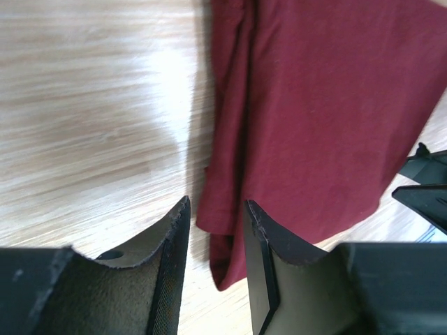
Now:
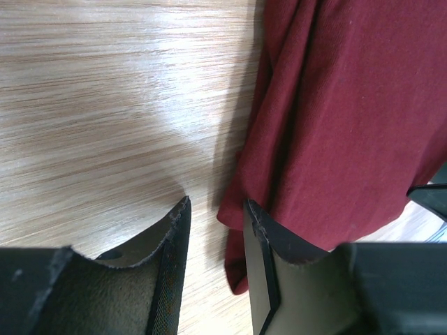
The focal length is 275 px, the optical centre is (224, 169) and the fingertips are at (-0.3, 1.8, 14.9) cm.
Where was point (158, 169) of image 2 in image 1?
[133, 181]
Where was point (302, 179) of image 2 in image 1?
[262, 185]
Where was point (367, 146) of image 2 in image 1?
[326, 151]
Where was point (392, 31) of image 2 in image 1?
[328, 55]
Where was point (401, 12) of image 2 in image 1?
[333, 40]
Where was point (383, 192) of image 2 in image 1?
[351, 190]
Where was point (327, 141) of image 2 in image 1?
[282, 151]
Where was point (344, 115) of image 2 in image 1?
[297, 128]
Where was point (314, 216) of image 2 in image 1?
[282, 217]
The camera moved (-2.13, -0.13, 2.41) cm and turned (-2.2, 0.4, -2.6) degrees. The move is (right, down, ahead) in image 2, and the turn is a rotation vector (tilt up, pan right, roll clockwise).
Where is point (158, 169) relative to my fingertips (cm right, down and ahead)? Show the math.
In image 1: (133, 181)
Lens distortion: small
Without the rotation = (133, 181) rotated by (2.2, -0.4, 2.6) degrees = (131, 166)
Parallax in x = 131 − 158 = -27 px
Pixels from centre = 131 − 224 = -93 px
Depth = (focal length × move right − pixels from centre × move ahead) / parallax = (275 × (-2.13) − (-93) × 2.41) / (-27) = (-585.75 − (-224.13)) / (-27) = -361.62 / (-27) = 13.4 cm
Right of the camera = (x − centre x) × depth / focal length = (158 − 224) × 13.4 / 275 = -3.2 cm
Down from the camera = (y − centre y) × depth / focal length = (169 − 169) × 13.4 / 275 = 0.0 cm
Offset = (right, down, depth) − fingertips = (-3.2, 0.0, 13.4) − (-0.3, 1.8, 14.9) = (-2.9, -1.8, -1.5) cm
If I closed now, would that point be between the fingertips? no
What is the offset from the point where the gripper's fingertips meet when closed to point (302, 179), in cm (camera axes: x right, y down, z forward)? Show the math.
In image 1: (262, 185)
Lens distortion: small
Without the rotation = (262, 185) rotated by (2.2, -0.4, 2.6) degrees = (259, 176)
Parallax in x = 259 − 302 = -43 px
Pixels from centre = 259 − 224 = 35 px
Depth = (focal length × move right − pixels from centre × move ahead) / parallax = (275 × (-2.13) − 35 × 2.41) / (-43) = (-585.75 − 84.35) / (-43) = -670.1 / (-43) = 15.6 cm
Right of the camera = (x − centre x) × depth / focal length = (302 − 224) × 15.6 / 275 = 4.4 cm
Down from the camera = (y − centre y) × depth / focal length = (179 − 169) × 15.6 / 275 = 0.6 cm
Offset = (right, down, depth) − fingertips = (4.4, 0.6, 15.6) − (-0.3, 1.8, 14.9) = (4.7, -1.2, 0.7) cm
If I closed now, would that point be between the fingertips? maybe
